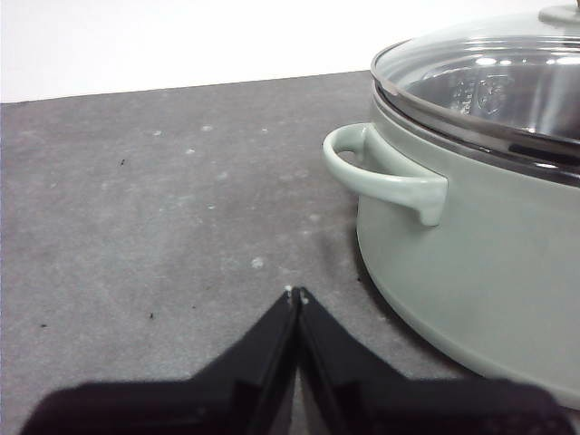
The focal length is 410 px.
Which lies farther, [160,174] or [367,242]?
[160,174]

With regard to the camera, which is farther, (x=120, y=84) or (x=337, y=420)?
(x=120, y=84)

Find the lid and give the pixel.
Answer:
(488,82)

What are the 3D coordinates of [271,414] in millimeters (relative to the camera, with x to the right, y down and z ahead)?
(-5, 41, 86)

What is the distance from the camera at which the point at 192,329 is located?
26.9 centimetres

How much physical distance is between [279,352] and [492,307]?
0.441 ft

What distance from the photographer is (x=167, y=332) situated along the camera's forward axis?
26.8cm

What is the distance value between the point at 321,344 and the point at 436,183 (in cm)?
10.8

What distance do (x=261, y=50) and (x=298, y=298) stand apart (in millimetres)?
660

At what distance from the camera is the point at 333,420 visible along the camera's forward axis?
75 millimetres

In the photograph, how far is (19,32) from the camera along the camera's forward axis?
0.620 metres

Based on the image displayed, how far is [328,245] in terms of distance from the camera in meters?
0.336

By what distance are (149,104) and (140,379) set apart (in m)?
0.507

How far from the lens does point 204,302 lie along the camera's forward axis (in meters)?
0.289

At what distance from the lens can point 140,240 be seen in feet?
1.153

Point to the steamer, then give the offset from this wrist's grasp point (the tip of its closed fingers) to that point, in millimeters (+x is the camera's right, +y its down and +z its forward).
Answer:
(471, 263), offset (78, -7, 52)

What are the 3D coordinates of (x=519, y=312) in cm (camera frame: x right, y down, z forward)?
(9.7, 4.1, 18.0)

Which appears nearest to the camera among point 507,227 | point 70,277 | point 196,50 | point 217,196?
point 507,227

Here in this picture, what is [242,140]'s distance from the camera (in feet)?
1.698
